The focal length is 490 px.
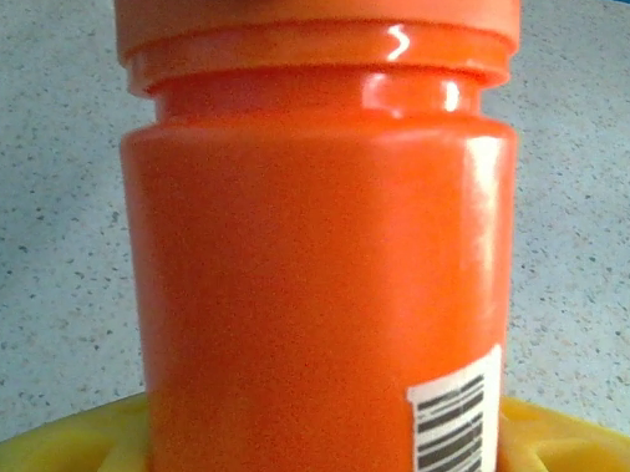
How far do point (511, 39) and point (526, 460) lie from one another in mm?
53

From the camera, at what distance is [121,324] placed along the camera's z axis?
8.99 inches

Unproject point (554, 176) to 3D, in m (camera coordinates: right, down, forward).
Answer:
(0.157, -0.039, 0.313)

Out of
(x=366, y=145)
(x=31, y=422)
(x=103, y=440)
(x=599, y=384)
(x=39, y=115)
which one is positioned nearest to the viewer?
(x=366, y=145)

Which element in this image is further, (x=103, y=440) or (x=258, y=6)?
(x=103, y=440)

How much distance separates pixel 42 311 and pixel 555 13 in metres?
0.48

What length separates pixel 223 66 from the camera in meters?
0.05

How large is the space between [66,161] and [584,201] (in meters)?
0.32

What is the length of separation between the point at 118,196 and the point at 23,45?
170 millimetres

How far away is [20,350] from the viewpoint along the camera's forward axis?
21.7 cm

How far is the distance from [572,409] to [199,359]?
22.3 centimetres

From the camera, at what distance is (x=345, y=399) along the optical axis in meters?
0.05

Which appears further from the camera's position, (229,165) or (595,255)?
(595,255)

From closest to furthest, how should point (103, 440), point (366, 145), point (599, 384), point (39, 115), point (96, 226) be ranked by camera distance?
point (366, 145) < point (103, 440) < point (599, 384) < point (96, 226) < point (39, 115)

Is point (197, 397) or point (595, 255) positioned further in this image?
point (595, 255)

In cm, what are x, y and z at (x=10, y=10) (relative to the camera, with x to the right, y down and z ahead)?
(-23.6, -17.5, 37.4)

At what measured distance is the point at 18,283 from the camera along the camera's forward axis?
0.24 m

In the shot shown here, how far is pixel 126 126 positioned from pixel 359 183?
29.6 cm

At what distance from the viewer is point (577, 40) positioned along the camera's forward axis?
1.380ft

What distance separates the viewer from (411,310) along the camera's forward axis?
5.1cm

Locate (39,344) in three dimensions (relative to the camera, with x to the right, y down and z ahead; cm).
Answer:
(-12.5, 4.9, 21.9)

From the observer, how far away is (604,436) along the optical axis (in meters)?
0.07

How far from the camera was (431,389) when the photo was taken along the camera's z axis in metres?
0.05
